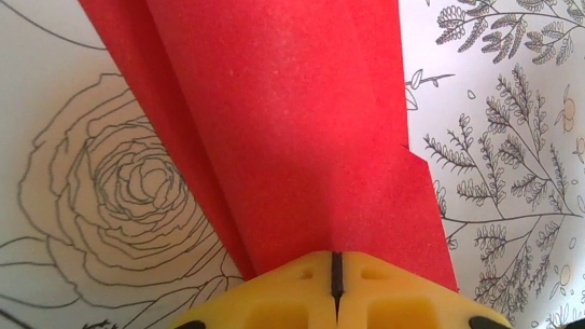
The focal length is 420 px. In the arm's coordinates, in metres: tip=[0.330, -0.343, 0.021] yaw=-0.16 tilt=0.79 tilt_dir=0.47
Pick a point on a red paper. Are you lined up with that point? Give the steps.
Red paper: pixel (252, 57)
Spot straight below the gripper: (324, 266)
Error right in the image ≈ -0.022 m
Error up in the image ≈ 0.046 m
Image right, in the arm's axes = (cos(yaw), sin(yaw)) = (cos(-0.16), sin(-0.16)) = (0.987, -0.159)
Image up, in the arm's axes = (-sin(yaw), cos(yaw)) = (0.159, 0.987)
Move = error right × image right + error up × image up = -0.022 × (0.987, -0.159) + 0.046 × (0.159, 0.987) = (-0.014, 0.049) m
Target = tip + move = (0.330, -0.343) + (-0.014, 0.049) = (0.316, -0.294) m
Distance to move = √((-0.014)² + 0.049²) = 0.051 m
Lined up (within 0.02 m)? 0.051 ≥ 0.02, so no
